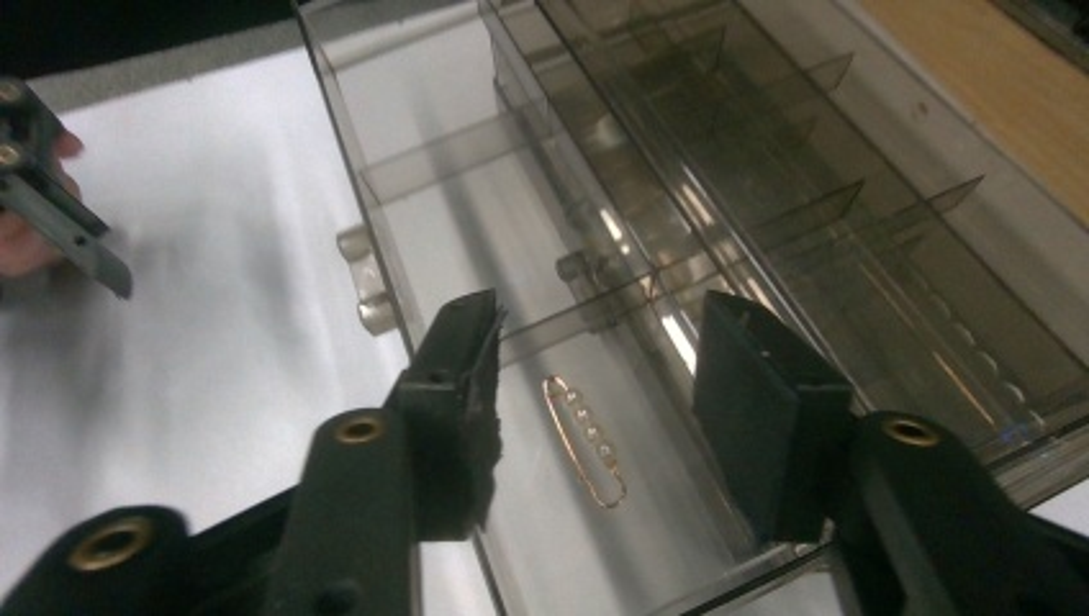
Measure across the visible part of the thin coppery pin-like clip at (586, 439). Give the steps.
Real size ≈ 1.6 cm
Edges: (565, 450), (601, 432)
Size in the image = √((601 - 565)² + (450 - 432)²) = 40 px
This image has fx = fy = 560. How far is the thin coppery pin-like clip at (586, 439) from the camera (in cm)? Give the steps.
Depth = focal length × real size / size in the image = 560 × 1.6 / 40 = 22.4 cm
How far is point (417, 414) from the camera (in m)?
0.070
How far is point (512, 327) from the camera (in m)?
0.240
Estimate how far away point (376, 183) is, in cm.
17.8
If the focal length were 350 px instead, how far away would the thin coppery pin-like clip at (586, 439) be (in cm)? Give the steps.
Depth = focal length × real size / size in the image = 350 × 1.6 / 40 = 14.0 cm
